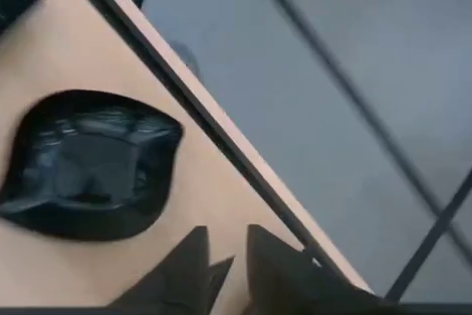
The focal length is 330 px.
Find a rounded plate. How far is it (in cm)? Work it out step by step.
Pixel: (85, 165)
Opposite edges: (14, 142), (167, 193)
Size in the image = sqrt((167 - 14)^2 + (193 - 142)^2) = 161 px
Physical size: about 8.7 cm
Depth = focal length * physical size / size in the image = 330 * 8.7 / 161 = 17.8 cm
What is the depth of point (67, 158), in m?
0.178
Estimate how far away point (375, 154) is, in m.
1.426
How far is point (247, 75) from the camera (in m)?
1.240
